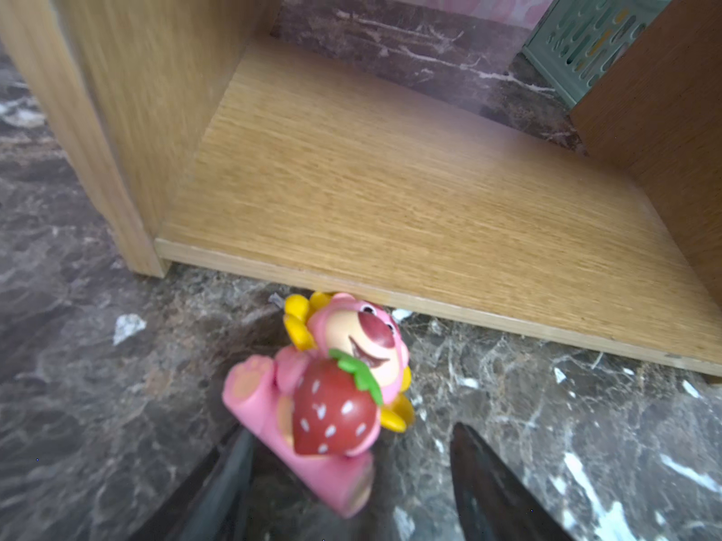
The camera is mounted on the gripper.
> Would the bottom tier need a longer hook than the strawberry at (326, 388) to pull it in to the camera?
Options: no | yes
yes
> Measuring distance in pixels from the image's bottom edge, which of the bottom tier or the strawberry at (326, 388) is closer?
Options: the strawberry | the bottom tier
the strawberry
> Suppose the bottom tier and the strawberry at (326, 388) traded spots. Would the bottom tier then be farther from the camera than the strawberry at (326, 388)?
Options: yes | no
no
